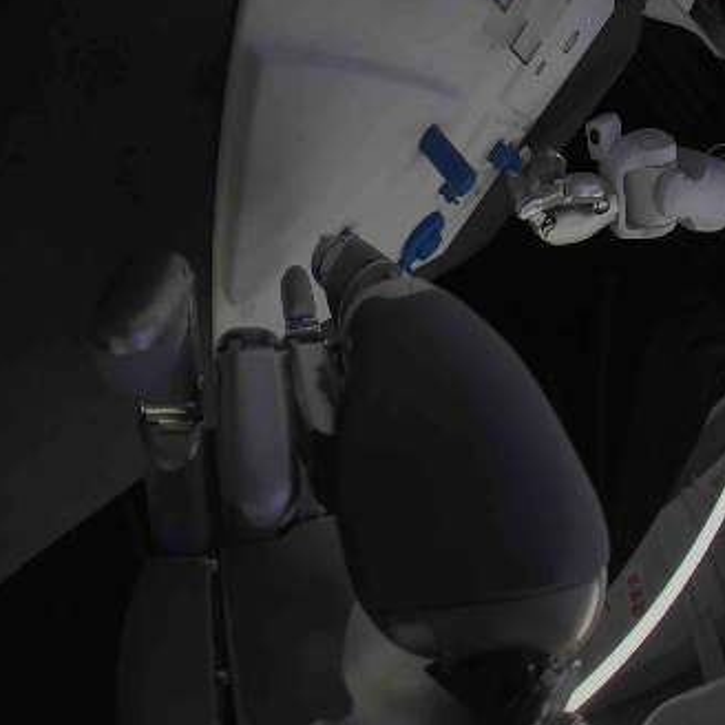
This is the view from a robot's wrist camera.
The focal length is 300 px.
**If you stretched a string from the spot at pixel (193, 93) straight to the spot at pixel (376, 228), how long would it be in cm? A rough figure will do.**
15 cm or so.

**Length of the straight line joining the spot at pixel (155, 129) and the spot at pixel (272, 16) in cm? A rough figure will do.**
I get 5 cm.

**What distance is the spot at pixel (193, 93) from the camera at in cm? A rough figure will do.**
Roughly 7 cm.

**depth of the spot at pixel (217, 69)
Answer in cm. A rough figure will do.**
Somewhere near 7 cm.

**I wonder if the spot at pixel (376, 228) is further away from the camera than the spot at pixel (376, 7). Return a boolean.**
true

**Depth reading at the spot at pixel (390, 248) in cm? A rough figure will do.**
About 26 cm from the camera.

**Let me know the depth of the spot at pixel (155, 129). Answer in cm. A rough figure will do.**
Approximately 7 cm.

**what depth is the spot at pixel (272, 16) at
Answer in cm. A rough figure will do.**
6 cm, roughly.

